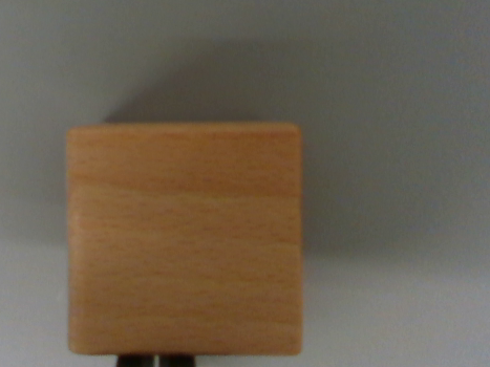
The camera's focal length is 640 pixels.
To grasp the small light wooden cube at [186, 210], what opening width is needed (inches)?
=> 1.7 inches, roughly.
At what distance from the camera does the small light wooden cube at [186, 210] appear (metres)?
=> Somewhere near 0.119 metres.
